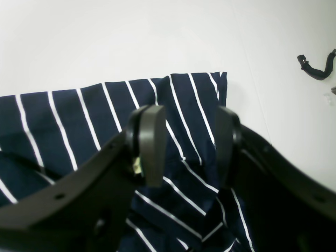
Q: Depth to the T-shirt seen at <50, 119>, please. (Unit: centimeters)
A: Somewhere near 22.8cm.
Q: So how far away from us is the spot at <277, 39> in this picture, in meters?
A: It's roughly 0.345m from the lens.
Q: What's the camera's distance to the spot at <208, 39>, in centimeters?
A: The spot at <208, 39> sits about 30.6cm away.
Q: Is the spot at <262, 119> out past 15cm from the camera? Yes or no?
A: yes
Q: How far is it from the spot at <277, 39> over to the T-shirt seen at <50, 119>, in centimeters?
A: Straight line: 39.0cm.
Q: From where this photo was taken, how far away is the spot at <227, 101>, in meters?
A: I'd estimate 0.290m.
